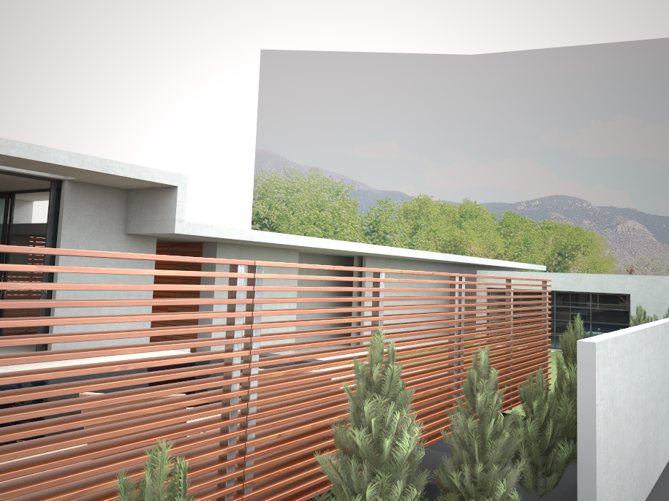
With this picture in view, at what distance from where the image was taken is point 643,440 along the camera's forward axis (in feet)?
29.3

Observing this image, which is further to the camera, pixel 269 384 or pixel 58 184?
pixel 58 184

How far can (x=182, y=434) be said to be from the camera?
3.89 metres

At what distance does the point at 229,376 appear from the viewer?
4.30 meters

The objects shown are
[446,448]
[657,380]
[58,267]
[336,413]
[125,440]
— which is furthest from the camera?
[446,448]

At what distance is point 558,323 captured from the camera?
23906 millimetres

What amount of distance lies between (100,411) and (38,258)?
15345mm

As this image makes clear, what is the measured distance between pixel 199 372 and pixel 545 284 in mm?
7676

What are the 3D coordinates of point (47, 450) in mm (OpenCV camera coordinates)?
(-1374, 955, 3163)

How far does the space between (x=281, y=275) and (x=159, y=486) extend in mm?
2056

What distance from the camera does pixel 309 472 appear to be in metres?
4.97

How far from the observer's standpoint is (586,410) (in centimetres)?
663

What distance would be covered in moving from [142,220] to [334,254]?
9225mm

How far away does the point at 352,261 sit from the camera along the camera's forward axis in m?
23.5

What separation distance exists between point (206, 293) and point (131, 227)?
3.10 meters

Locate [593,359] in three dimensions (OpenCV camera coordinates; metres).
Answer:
(2.60, 1.09, 6.61)

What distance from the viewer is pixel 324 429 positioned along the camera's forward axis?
5.20 metres

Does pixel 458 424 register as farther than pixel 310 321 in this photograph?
Yes

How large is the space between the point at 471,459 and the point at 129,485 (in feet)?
12.1

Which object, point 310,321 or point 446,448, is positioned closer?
point 310,321

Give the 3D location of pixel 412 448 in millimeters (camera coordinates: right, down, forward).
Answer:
(484, 1238, 4151)

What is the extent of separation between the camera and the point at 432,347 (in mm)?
6762

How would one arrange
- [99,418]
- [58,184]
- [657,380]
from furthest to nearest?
[58,184], [657,380], [99,418]
